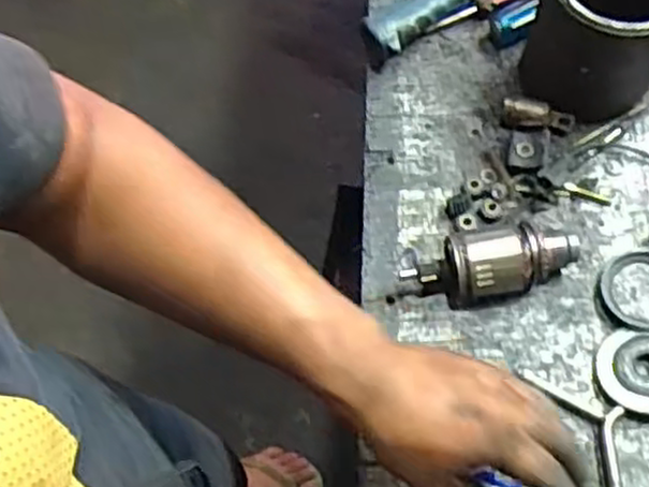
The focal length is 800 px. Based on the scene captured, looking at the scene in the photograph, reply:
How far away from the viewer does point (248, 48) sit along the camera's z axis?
1748 mm

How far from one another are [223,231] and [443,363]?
6.43 inches

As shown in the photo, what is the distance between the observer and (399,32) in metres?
0.688

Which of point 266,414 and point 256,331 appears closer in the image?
point 256,331

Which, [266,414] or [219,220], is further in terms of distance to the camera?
[266,414]

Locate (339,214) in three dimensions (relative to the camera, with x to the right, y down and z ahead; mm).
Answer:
(25, -49, 1335)

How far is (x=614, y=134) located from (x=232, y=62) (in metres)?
1.210

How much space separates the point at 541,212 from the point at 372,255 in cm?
14.5

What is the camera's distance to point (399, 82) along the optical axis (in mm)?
721

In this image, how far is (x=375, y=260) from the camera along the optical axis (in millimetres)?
659

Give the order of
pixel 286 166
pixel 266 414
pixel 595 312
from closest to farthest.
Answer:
pixel 595 312, pixel 266 414, pixel 286 166

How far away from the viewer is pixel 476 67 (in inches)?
28.37

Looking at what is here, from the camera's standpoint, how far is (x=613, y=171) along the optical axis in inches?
26.68

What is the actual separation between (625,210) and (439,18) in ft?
0.775

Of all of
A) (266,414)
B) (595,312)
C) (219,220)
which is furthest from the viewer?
(266,414)

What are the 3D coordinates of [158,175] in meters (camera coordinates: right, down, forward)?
(-0.096, -0.039, 0.462)

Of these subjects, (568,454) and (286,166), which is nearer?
(568,454)

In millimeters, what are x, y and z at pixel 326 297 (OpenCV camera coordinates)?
(1, 34, 499)

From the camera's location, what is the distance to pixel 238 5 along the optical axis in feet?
5.742

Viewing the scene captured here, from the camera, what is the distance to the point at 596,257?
648 millimetres

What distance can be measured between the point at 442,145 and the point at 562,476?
0.317 metres

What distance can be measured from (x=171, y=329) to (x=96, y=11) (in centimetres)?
76.7

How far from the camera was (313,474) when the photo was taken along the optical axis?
56.54 inches
